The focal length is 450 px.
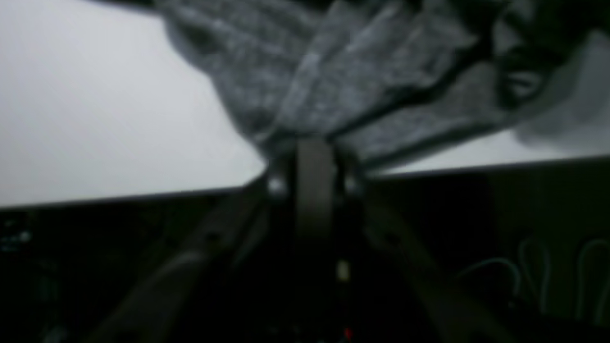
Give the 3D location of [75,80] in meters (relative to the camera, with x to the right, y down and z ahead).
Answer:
(-0.097, -0.038, 0.190)

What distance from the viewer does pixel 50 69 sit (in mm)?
192

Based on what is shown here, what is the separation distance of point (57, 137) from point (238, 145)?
77 millimetres

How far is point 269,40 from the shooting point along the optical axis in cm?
18.0

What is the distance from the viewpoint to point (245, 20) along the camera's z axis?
181 millimetres

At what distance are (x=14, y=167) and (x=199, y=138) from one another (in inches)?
3.17

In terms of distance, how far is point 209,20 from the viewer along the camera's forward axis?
0.589ft

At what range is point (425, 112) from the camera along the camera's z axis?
0.537 ft

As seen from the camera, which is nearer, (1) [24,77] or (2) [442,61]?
(2) [442,61]

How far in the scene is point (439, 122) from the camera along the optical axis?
162mm

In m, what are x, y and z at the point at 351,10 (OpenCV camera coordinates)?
(0.018, -0.062, 0.177)

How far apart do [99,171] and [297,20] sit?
0.331 ft

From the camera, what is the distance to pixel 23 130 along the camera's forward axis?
18.8 cm

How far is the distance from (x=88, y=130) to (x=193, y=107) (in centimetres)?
4.5

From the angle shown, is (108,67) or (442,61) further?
(108,67)

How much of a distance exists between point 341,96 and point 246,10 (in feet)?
0.18

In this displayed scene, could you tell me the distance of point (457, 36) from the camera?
0.16 meters

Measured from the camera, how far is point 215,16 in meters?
0.18

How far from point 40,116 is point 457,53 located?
16.8cm

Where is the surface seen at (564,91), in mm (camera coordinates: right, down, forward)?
(98, -30, 170)
